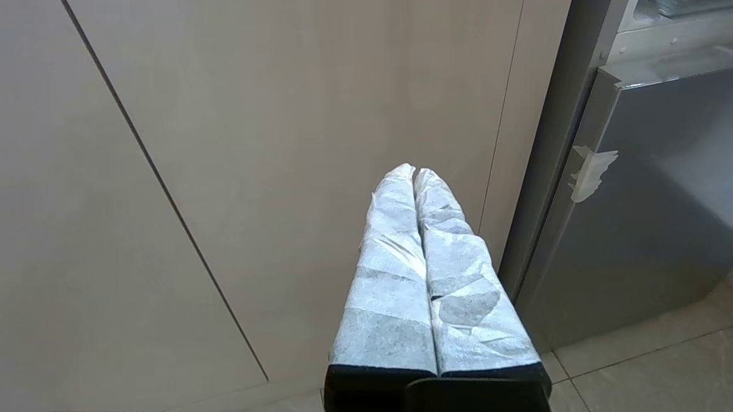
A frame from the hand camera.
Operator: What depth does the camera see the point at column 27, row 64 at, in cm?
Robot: Close to 38.7 cm.
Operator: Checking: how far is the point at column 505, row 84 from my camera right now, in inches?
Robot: The point at column 505, row 84 sits about 21.3 in away.
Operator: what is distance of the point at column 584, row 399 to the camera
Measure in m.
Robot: I'd estimate 1.074 m.
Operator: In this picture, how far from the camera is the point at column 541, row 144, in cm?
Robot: I'd estimate 66.4 cm.
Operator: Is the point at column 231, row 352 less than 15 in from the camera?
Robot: Nope.
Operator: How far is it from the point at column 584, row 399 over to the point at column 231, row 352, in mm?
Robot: About 919 mm.
